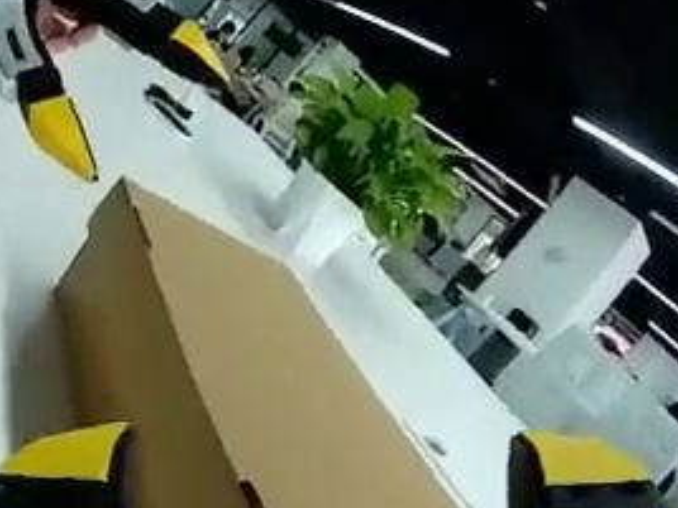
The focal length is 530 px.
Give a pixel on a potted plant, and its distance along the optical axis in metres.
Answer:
(378, 150), 0.836 metres

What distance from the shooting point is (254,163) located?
128.1 centimetres

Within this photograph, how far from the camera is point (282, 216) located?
919 millimetres

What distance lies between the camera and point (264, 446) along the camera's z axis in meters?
0.19

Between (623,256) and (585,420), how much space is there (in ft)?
14.44

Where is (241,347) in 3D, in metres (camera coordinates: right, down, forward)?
(-0.046, 0.045, 0.248)

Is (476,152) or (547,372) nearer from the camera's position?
(547,372)

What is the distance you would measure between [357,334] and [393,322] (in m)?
0.24

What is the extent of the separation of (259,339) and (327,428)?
0.06m

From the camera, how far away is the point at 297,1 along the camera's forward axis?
201.28 inches

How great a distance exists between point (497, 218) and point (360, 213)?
4701 mm

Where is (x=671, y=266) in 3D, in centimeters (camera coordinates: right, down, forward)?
(359.7, 22.9, 495.9)

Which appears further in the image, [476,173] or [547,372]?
[476,173]

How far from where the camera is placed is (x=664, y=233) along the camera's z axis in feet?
15.27

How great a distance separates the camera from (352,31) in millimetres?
5202

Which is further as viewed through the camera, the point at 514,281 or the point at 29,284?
the point at 514,281

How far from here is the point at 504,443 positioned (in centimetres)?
83.5

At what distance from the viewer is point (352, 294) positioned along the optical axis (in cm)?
94.2
